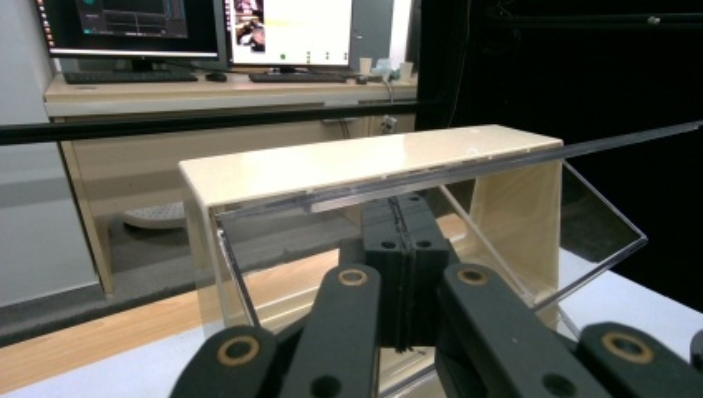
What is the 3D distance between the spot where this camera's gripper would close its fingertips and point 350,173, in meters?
0.075

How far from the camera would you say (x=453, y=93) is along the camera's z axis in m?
1.274

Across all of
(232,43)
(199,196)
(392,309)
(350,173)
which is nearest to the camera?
(392,309)

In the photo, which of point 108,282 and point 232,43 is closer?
point 108,282

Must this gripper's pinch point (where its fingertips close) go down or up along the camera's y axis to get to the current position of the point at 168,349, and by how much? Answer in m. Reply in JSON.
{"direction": "down", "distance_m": 0.154}

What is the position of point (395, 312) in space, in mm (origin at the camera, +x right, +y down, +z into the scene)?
(10, 27, 84)

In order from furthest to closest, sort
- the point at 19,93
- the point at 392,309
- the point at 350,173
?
the point at 19,93 → the point at 350,173 → the point at 392,309

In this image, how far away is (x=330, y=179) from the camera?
175mm

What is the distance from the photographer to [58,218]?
3.790 feet

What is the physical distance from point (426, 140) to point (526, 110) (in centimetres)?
109.9

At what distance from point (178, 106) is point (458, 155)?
3.927 ft

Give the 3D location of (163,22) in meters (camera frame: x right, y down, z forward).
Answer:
(-0.712, -0.668, 1.349)

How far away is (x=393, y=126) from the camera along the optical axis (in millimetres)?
1492

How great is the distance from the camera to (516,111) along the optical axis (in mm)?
1222

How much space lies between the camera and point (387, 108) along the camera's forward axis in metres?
1.217

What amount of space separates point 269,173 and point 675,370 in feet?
0.522

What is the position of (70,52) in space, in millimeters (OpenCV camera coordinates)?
(-982, -513, 1245)

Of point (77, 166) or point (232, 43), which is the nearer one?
point (77, 166)

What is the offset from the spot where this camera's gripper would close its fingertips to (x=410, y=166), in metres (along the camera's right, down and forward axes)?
(0.023, -0.025, 0.086)

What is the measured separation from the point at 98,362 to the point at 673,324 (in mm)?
673

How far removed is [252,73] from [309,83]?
27.7cm

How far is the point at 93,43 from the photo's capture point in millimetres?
1268

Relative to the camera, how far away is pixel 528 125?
1.195 meters

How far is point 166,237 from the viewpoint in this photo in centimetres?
167.1

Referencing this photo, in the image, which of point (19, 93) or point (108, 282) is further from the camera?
point (108, 282)

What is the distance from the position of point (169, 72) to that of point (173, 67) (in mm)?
104

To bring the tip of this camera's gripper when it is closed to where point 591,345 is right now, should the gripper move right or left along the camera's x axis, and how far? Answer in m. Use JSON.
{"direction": "right", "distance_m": 0.028}
